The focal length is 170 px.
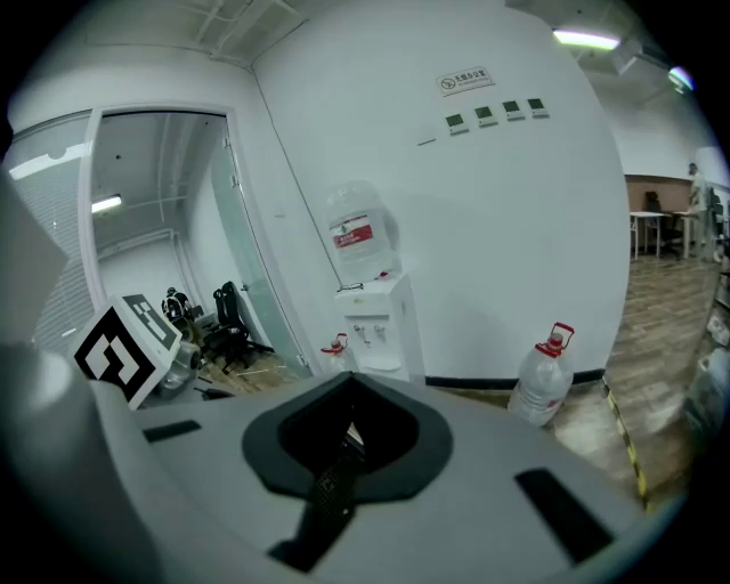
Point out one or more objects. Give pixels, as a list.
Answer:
- thin dark strip (326,487)

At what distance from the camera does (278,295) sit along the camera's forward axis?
1032 millimetres

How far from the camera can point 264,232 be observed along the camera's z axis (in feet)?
3.137

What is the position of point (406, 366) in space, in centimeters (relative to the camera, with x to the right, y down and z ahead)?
(22.0, 35.8, 76.2)

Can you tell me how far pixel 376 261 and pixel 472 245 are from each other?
0.422 m

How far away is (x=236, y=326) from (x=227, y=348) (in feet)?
1.122

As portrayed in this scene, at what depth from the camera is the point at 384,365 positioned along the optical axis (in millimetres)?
786

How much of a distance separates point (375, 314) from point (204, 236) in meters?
2.972

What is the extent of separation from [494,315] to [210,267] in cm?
359.7

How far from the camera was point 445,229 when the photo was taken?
2.242 feet

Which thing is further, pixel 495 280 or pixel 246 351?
pixel 246 351

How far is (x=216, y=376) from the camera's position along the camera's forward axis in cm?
178.6

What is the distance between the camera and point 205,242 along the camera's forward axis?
2.110 m

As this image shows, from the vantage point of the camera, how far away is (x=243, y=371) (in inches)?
71.32

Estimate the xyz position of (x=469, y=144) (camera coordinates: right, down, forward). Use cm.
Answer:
(43.1, -58.0, 48.8)

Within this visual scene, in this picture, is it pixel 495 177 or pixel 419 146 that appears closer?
pixel 495 177

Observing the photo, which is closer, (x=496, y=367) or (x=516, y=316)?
(x=516, y=316)

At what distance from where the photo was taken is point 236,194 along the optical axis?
89.1cm
